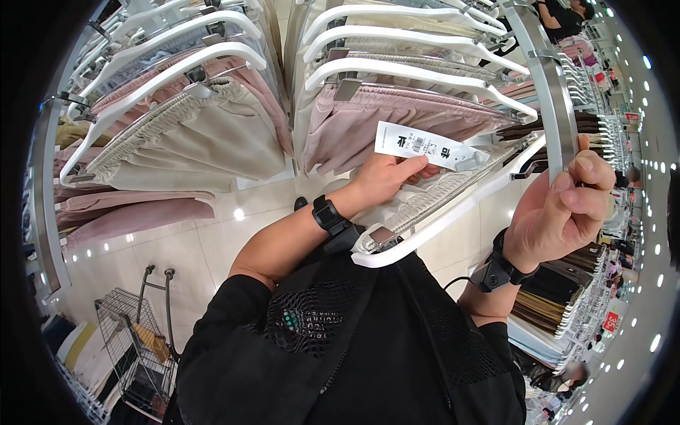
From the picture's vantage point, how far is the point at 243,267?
1.054 feet

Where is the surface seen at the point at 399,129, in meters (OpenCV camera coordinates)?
(0.065, -0.127, 0.288)

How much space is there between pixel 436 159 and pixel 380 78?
0.501 feet

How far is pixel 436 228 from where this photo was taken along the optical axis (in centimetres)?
19.1

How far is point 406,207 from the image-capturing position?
27.8 centimetres

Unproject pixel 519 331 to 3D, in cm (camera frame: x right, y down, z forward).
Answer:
(134.1, 92.2, 119.1)

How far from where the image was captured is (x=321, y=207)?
12.69 inches

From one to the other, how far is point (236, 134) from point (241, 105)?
4.48 inches

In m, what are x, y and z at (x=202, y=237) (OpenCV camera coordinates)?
(-1.125, 0.148, 1.327)

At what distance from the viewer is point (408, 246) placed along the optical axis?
0.191 m

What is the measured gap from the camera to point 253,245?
339 mm

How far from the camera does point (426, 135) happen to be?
29.3cm

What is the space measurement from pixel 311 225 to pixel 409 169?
16.6 cm

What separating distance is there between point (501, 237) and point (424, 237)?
133 mm

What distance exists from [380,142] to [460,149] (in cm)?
12.5

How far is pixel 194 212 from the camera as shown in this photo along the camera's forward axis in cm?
78.3

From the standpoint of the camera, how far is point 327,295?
0.233m
